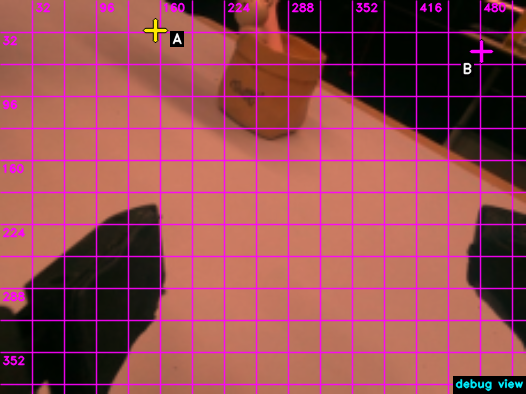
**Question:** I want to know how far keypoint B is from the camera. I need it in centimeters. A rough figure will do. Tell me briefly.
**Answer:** Around 94 cm.

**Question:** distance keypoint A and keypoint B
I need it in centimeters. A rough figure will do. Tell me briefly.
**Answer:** Looks like 89 cm.

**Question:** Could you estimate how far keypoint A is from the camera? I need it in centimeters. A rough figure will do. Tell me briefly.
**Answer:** Roughly 49 cm.

